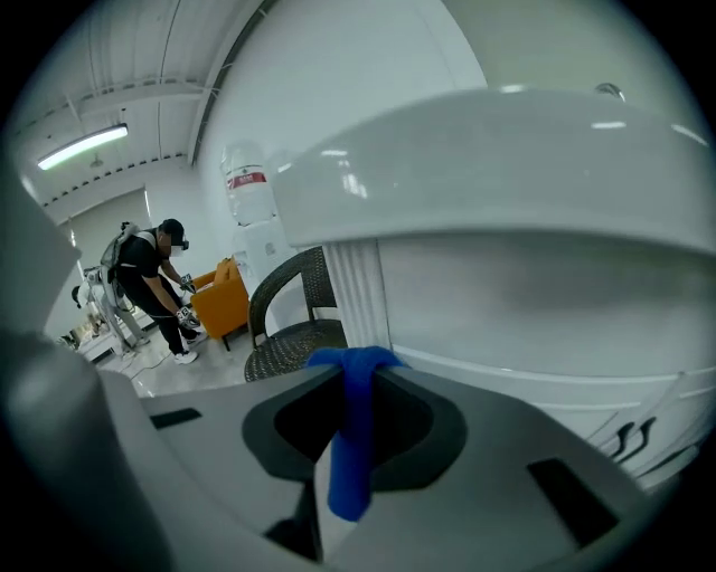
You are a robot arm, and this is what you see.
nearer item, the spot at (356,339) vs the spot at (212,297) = The spot at (356,339)
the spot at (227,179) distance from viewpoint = 71cm
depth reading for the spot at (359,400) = 10cm
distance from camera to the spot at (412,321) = 12cm
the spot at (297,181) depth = 8cm
